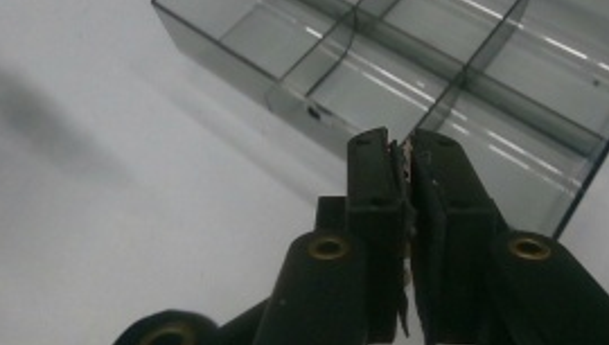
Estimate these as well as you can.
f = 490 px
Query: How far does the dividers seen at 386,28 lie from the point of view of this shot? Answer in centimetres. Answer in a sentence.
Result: From the look of it, the dividers seen at 386,28 are 22.5 centimetres from the camera.
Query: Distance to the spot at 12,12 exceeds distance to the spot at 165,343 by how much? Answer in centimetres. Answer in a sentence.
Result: The front-to-back separation from the spot at 165,343 back to the spot at 12,12 is 22.1 centimetres.
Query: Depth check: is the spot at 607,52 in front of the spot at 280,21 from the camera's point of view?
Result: Yes
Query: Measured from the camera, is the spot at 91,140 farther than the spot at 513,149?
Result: Yes
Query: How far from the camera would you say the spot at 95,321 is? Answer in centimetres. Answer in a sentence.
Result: The camera is separated from the spot at 95,321 by 20.0 centimetres.
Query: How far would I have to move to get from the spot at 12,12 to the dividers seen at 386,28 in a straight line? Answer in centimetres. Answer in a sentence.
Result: Measured in 3D, the distance from the spot at 12,12 to the dividers seen at 386,28 is 20.9 centimetres.
